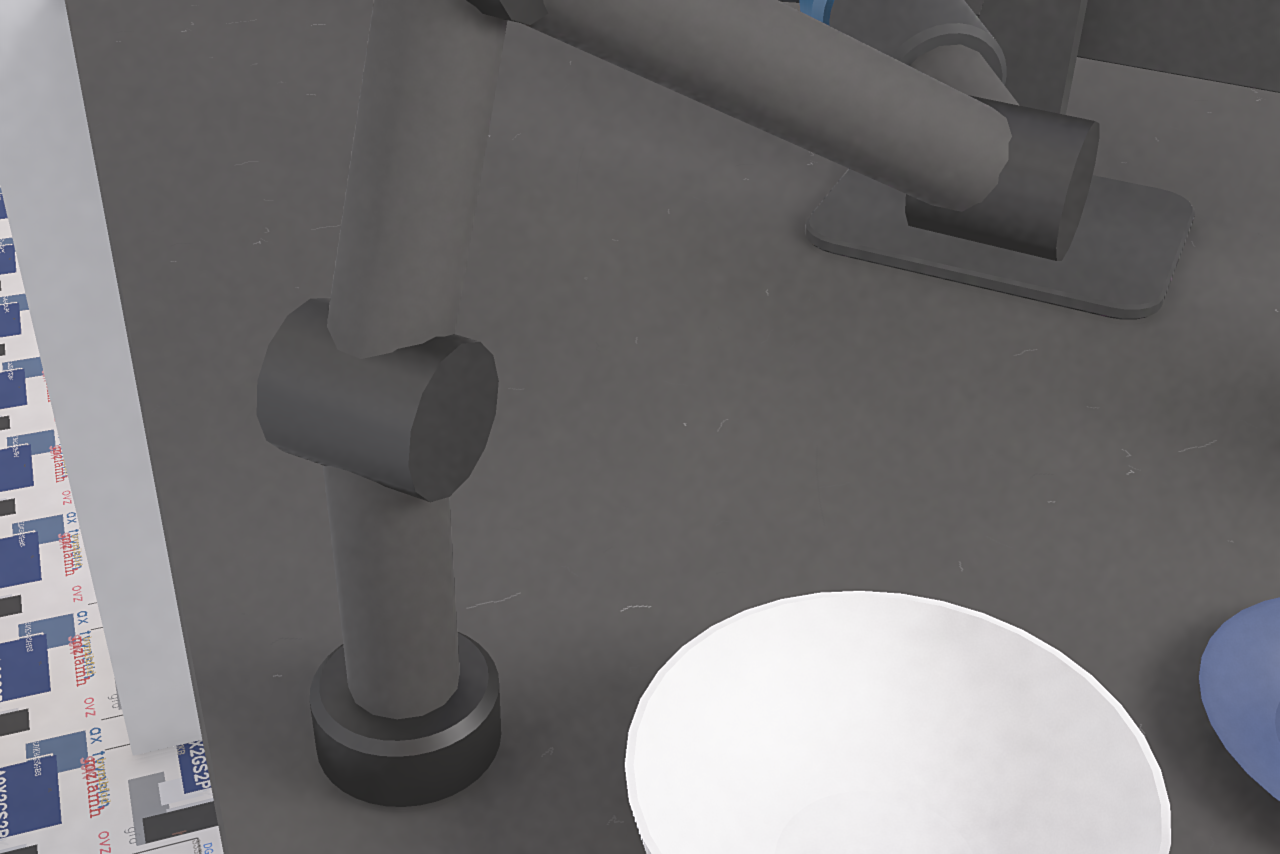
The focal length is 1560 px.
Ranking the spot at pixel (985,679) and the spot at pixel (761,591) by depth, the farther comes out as the spot at pixel (761,591).
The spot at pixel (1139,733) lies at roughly 552 millimetres from the camera.
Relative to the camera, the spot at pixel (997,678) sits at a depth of 601 millimetres.
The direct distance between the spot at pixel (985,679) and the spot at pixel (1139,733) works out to 68 millimetres.
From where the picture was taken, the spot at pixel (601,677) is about 650 millimetres away.
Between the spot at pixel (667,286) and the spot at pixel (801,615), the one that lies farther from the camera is the spot at pixel (667,286).
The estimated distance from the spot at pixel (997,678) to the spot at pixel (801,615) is 79 millimetres.
